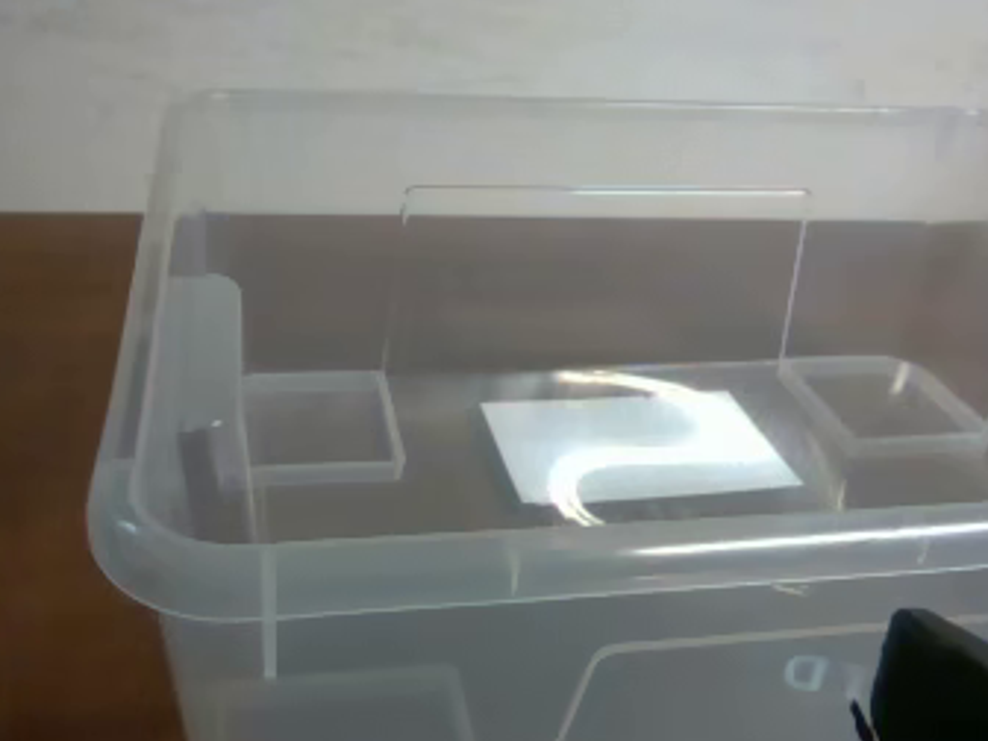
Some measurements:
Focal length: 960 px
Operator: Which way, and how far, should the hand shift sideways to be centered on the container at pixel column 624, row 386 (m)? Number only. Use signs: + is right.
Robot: +0.098
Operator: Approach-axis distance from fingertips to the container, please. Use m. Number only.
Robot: 0.330
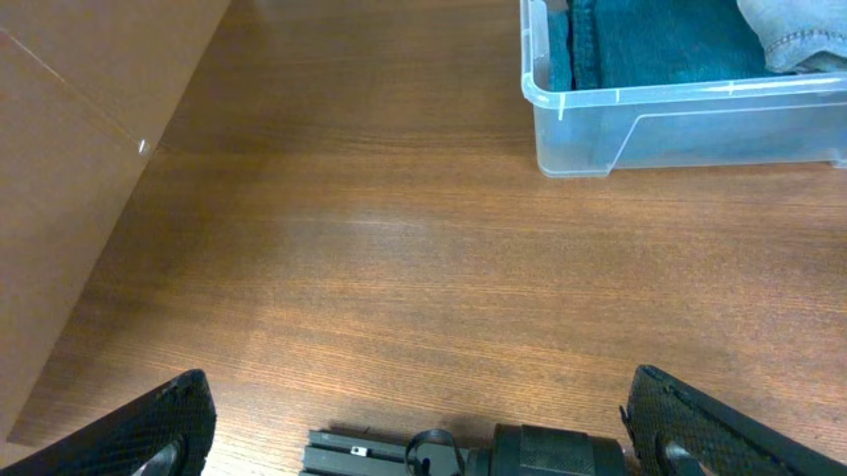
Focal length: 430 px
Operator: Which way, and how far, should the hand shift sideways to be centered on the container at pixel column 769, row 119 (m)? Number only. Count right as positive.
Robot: +0.285
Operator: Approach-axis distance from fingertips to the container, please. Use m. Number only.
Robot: 0.290
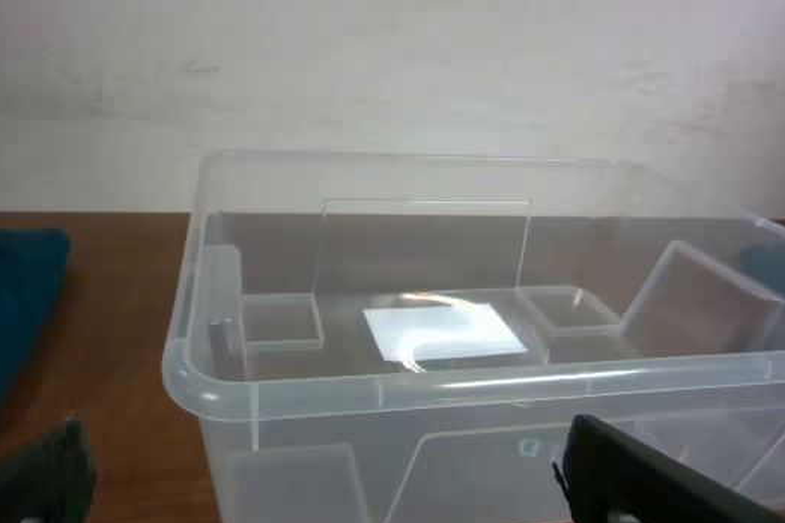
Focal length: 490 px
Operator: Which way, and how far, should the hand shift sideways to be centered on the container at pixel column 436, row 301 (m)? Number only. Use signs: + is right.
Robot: +0.098
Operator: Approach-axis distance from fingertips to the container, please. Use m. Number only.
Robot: 0.330
